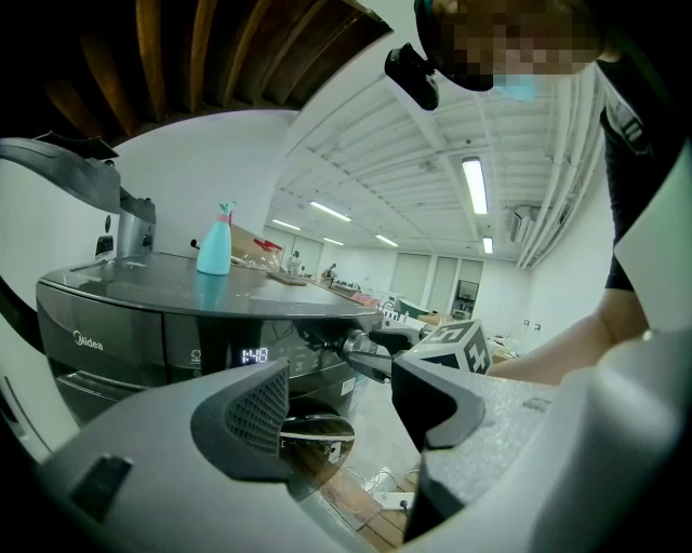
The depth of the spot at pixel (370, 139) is 177.0 cm.
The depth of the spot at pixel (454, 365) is 12.8 cm.
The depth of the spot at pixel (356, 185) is 305.4 cm.
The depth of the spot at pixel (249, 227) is 150.3 cm.
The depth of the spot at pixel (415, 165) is 204.4 cm.
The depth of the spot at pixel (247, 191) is 136.5 cm.
